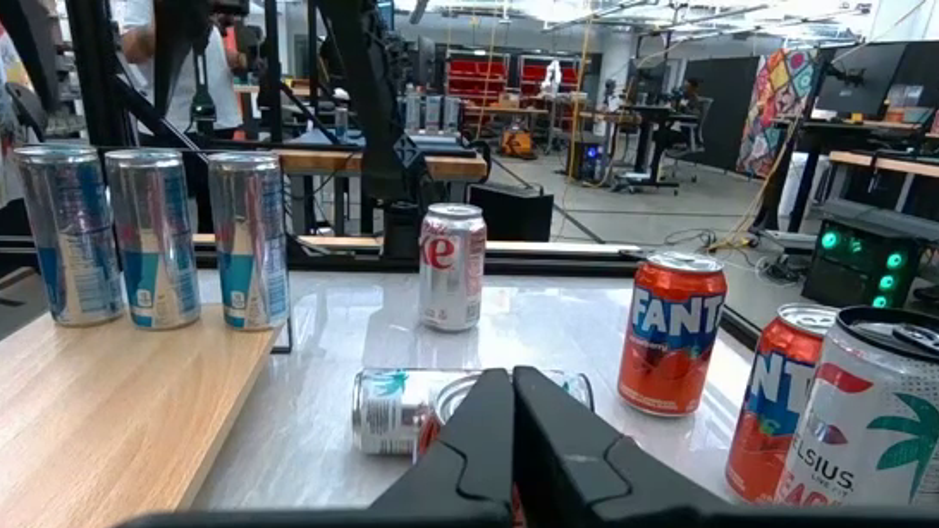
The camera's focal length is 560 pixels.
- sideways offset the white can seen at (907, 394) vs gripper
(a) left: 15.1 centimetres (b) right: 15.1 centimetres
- (b) right: 15.1 centimetres
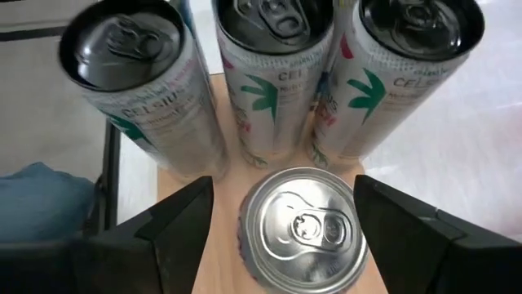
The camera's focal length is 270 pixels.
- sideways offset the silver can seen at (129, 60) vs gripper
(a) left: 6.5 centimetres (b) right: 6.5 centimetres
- (a) left: 6.5 centimetres
